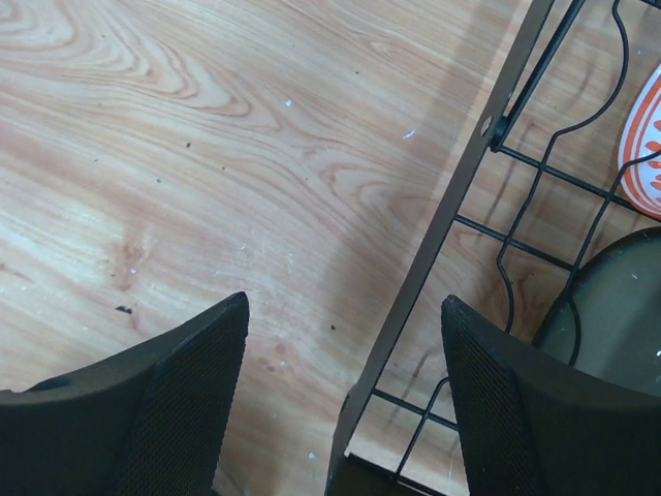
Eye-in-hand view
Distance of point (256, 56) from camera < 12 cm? no
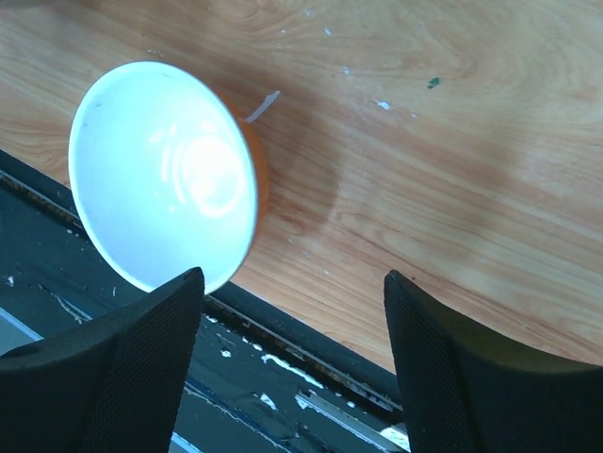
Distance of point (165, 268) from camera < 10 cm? no
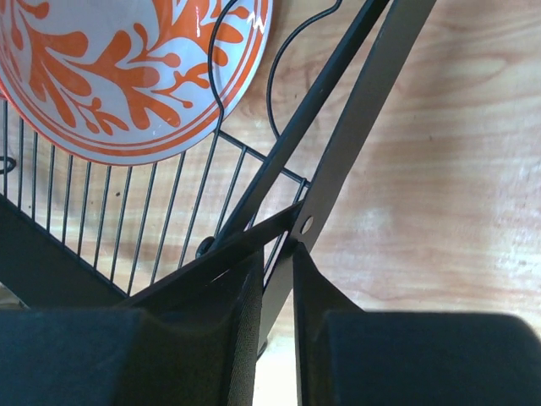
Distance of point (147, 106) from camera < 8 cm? no
